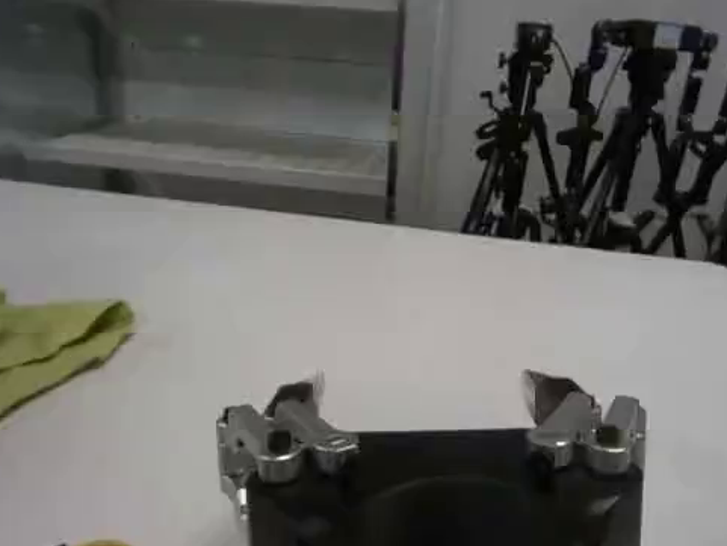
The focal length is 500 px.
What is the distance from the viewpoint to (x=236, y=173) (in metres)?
1.175

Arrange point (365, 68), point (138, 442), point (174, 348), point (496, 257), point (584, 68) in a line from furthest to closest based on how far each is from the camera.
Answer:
point (365, 68) > point (584, 68) > point (496, 257) > point (174, 348) > point (138, 442)

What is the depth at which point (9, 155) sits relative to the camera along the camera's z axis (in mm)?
1272

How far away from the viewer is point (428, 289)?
48.5 centimetres

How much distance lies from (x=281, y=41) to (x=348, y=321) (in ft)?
3.871

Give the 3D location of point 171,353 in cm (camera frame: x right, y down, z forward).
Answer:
(-14.0, 5.9, 38.3)

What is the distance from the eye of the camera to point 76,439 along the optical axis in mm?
302

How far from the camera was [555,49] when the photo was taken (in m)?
1.368

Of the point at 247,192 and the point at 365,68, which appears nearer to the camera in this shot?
the point at 365,68

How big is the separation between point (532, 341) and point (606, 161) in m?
0.890

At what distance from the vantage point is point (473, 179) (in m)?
1.498

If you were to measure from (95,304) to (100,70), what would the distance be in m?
1.364

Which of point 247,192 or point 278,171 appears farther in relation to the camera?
point 247,192

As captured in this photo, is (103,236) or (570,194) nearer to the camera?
(103,236)

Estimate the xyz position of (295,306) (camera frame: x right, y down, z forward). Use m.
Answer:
(-0.059, 0.030, 0.451)

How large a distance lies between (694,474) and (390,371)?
0.669ft

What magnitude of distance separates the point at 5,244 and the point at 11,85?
3.029 feet

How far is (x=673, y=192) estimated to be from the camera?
115.4cm

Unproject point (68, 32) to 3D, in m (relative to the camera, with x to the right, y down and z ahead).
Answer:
(-0.767, -0.628, 1.398)

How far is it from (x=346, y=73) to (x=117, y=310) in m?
1.122

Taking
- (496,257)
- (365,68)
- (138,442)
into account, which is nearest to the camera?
(138,442)

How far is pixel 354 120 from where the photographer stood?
1.412 meters

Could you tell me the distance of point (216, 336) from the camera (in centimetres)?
40.5
